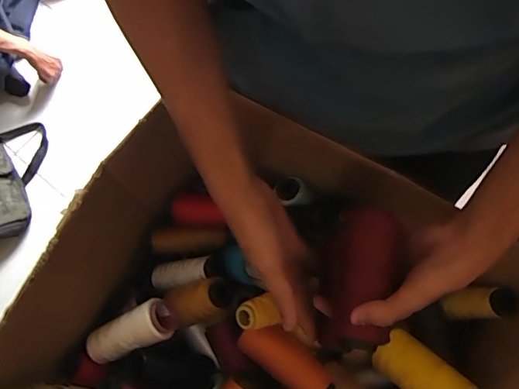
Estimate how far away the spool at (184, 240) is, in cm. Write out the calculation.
Endpoints: (151, 240), (226, 240)
Actual size ≈ 9.8 cm
Apparent size = 226 - 151 = 75 px
Focal length ≈ 460 px
Distance from the camera = focal length × actual size / apparent size = 460 × 9.8 / 75 = 60.1 cm
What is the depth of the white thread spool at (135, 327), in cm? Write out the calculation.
Endpoints: (85, 349), (157, 319)
Actual size ≈ 9.1 cm
Apparent size = √((157 - 85)² + (349 - 319)²) = 78 px
Distance from the camera = focal length × actual size / apparent size = 460 × 9.1 / 78 = 53.7 cm
